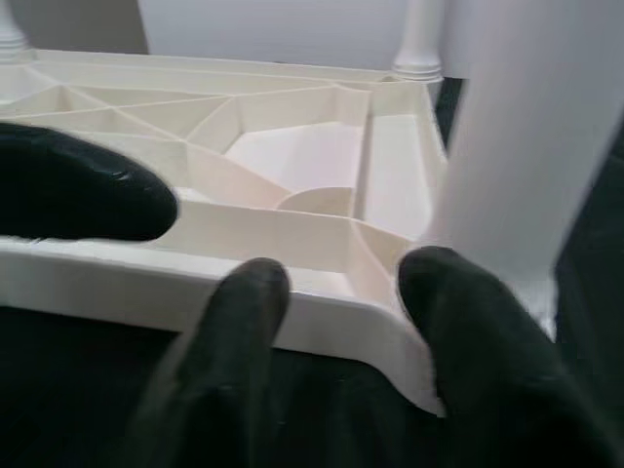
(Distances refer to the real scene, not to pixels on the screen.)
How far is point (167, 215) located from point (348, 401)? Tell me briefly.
It comes to 8.4 cm.
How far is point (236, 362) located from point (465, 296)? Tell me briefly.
It comes to 4.4 cm.
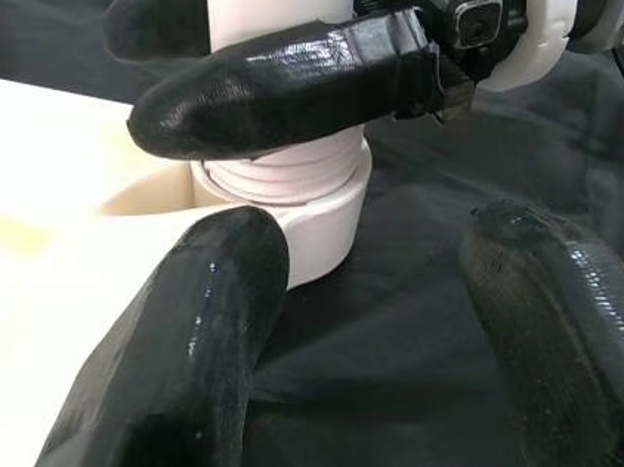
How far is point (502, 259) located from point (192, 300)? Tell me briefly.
It comes to 4.1 cm.
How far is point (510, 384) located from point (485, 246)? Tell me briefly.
It comes to 1.9 cm.
